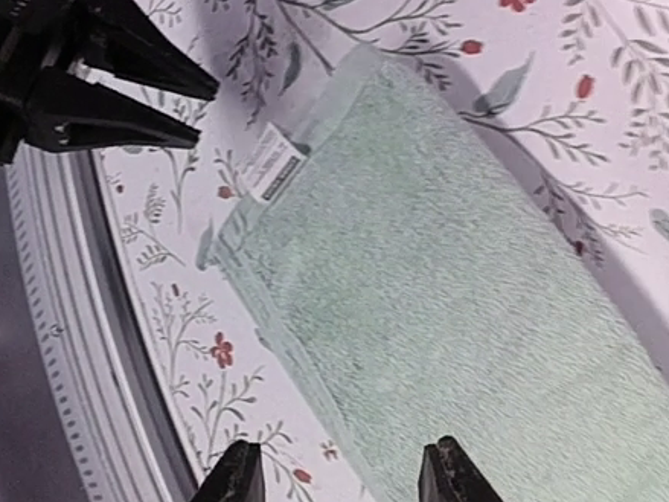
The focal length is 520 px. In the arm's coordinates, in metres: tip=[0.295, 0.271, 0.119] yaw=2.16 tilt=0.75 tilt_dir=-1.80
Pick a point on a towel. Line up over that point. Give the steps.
Towel: at (456, 304)
Going straight down, the gripper lands at: (489, 354)
Offset right in the image: about -0.013 m
Offset up in the image: about 0.018 m
Image right, in the arm's axes = (cos(yaw), sin(yaw)) = (cos(2.16), sin(2.16)) = (-0.556, 0.831)
Image up, in the arm's axes = (-sin(yaw), cos(yaw)) = (-0.831, -0.556)
Move = offset right * image right + offset up * image up = -0.013 * (-0.556, 0.831) + 0.018 * (-0.831, -0.556) = (-0.008, -0.021) m
Target = tip + move = (0.295, 0.271) + (-0.008, -0.021) = (0.287, 0.250) m
Distance to move = sqrt((-0.008)^2 + (-0.021)^2) = 0.022 m
Lined up already (within 0.02 m)? 0.022 >= 0.02, so no
